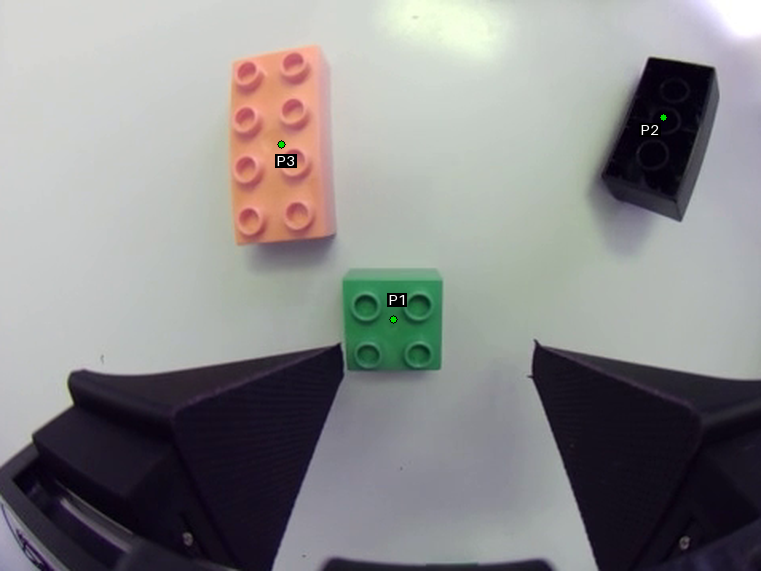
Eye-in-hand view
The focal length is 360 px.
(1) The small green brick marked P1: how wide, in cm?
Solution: about 3.1 centimetres
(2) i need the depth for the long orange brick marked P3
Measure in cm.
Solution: about 10.1 centimetres
